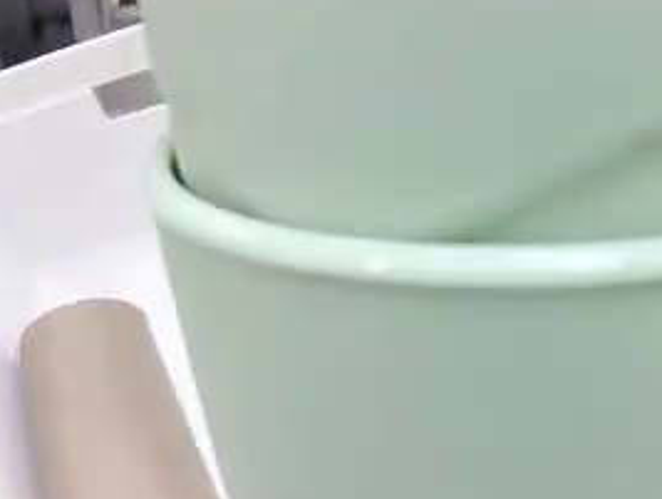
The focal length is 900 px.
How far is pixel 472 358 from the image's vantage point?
2.39 inches

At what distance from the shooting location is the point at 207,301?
0.072 metres

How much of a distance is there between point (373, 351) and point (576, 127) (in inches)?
0.85

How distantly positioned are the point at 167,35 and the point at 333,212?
2.0cm

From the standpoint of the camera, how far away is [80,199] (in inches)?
18.39

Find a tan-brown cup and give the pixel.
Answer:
(115, 460)

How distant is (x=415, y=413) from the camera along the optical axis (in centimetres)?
6.5

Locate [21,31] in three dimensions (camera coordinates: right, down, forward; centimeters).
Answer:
(-95.8, -65.0, 253.9)

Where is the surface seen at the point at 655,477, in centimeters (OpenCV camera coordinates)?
(2.5, 1.8, 6.4)

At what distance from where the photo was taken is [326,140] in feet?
0.199

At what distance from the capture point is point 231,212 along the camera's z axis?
6.9 centimetres

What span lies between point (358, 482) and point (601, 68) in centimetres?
3.9

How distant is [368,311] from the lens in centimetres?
6.2

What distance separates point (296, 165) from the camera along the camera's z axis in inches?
2.47
